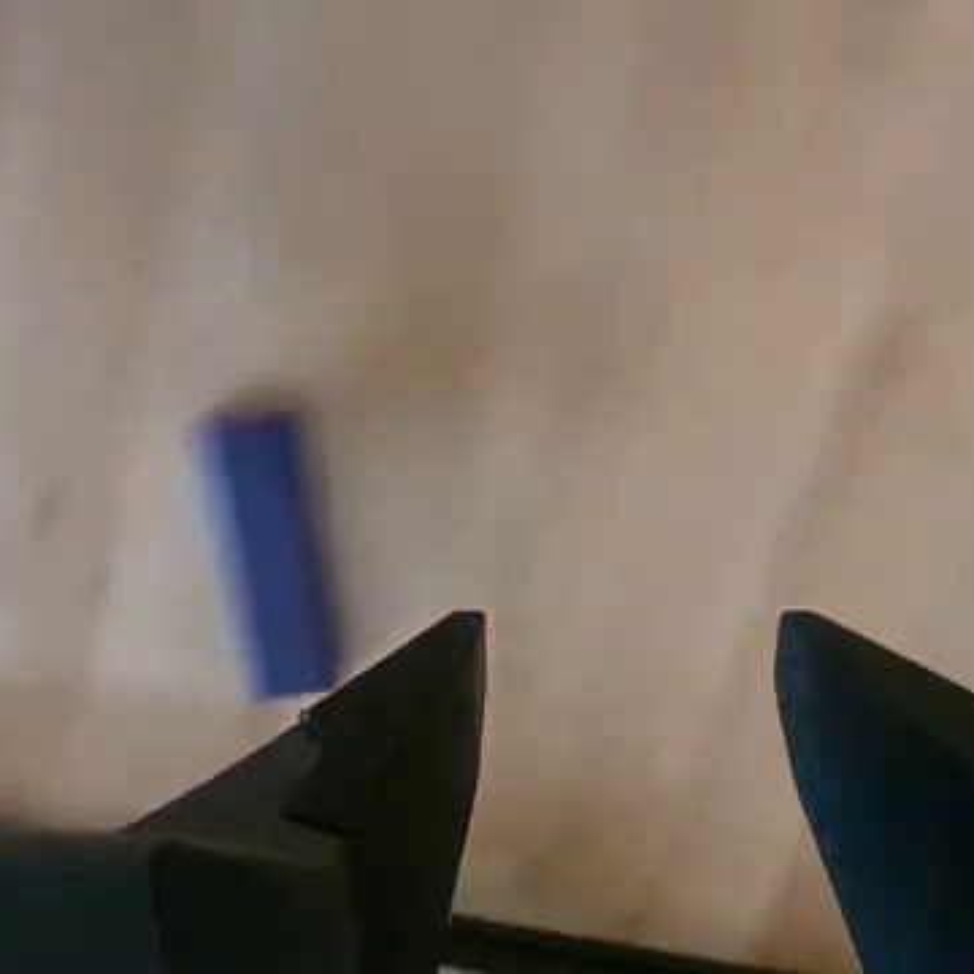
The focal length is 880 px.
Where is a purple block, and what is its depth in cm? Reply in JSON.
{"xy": [261, 550], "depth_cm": 21.3}
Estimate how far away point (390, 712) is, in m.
0.074
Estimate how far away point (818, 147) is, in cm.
21.2
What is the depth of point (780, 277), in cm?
22.0
